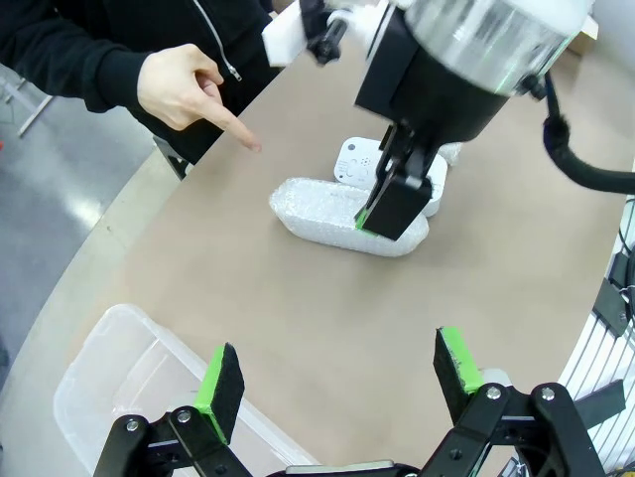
- Quick one: depth of point column 101, row 329, in inches?
- 13.8 inches
- What's the z-distance of point column 427, row 171 from the camera, in inches?
- 8.5 inches
- I want to know how far point column 483, row 65 is from the camera. I need it in inches.
- 5.7 inches
- Is point column 259, row 414 less than 40 inches away from where the picture was taken?
- yes
- How much distance separates the camera from point column 500, row 134, in inches?
- 18.5 inches
- How far away does point column 48, row 144 sit from the point where this was shot, in inches?
- 73.8 inches
